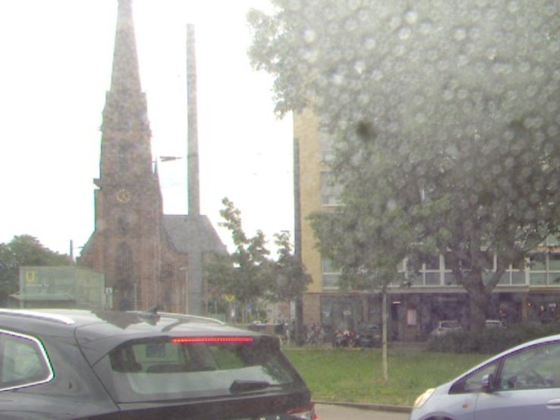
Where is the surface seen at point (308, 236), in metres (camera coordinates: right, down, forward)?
(2.02, 1.74, 52.05)

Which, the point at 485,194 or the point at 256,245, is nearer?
the point at 485,194

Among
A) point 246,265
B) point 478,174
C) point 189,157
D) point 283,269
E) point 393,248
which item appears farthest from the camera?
point 283,269

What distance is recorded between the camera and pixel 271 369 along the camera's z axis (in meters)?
4.38

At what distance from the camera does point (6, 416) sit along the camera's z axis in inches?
149

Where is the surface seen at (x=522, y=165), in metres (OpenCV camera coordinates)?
(8.40, -1.61, 25.66)

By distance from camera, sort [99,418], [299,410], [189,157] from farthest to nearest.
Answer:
[189,157] > [299,410] > [99,418]

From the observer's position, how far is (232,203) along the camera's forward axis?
1179 inches

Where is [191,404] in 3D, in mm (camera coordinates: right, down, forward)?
(-418, 894, 3699)

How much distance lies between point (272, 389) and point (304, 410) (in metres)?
0.30

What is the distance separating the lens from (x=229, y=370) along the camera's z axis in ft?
15.9

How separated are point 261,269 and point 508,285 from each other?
24372 millimetres

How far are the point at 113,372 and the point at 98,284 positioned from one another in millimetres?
40955

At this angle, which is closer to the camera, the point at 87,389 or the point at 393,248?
the point at 87,389

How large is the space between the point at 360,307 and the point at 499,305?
9448 mm

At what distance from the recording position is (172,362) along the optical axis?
403 centimetres

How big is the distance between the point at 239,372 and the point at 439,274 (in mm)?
45782

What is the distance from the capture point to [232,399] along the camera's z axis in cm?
380

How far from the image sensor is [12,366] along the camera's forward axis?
4170 millimetres

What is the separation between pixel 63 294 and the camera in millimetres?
41142

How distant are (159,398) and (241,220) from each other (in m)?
26.3

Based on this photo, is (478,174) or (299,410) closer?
(299,410)

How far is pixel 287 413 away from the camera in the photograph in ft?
13.6
